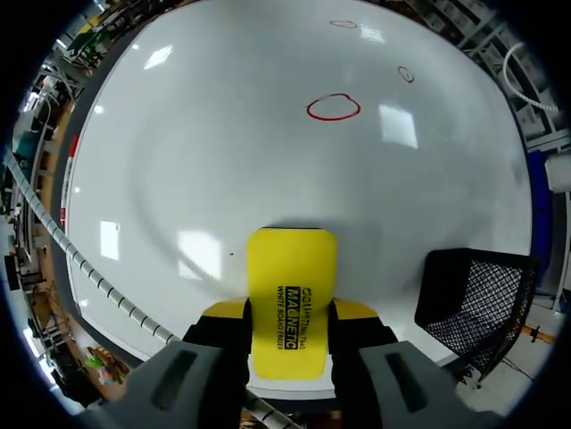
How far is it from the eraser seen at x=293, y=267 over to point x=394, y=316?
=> approx. 113 millimetres
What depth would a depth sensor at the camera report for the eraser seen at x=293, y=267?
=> approx. 92 millimetres
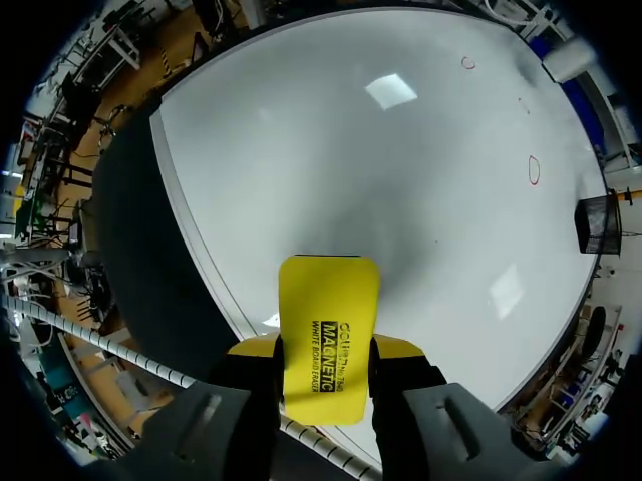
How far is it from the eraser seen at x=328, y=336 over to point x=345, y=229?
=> approx. 83 millimetres
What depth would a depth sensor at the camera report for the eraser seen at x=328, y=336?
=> approx. 89 millimetres
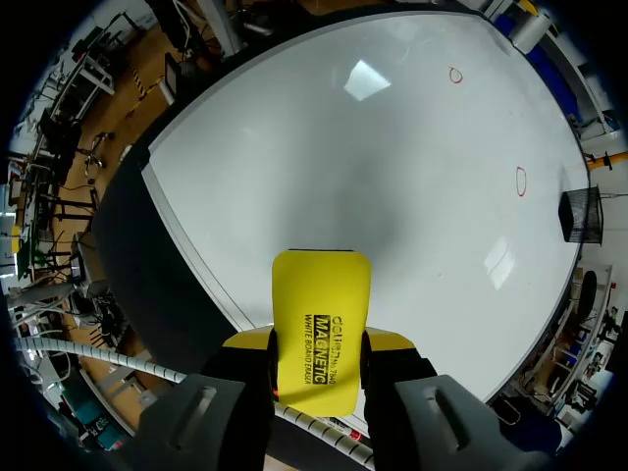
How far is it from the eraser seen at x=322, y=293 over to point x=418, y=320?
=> approx. 131 millimetres
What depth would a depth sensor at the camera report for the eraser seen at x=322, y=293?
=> approx. 90 millimetres
